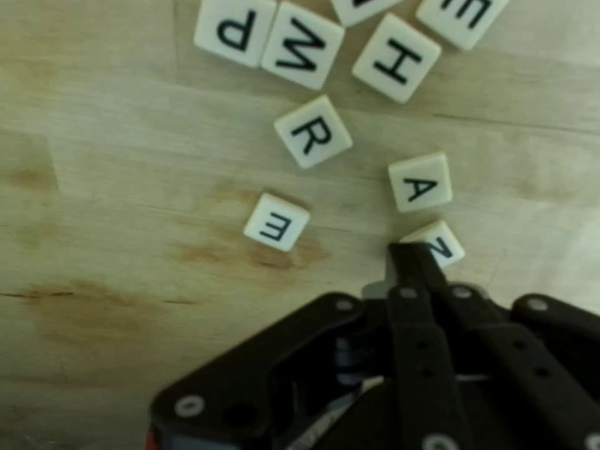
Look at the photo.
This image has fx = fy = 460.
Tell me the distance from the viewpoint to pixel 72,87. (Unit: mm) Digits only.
143
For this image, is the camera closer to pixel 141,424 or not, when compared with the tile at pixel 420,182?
Yes
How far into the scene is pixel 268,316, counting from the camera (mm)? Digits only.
200
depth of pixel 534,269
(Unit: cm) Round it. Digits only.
18
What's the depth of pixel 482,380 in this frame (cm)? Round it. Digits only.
9
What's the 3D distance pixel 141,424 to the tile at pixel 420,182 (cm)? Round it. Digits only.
11
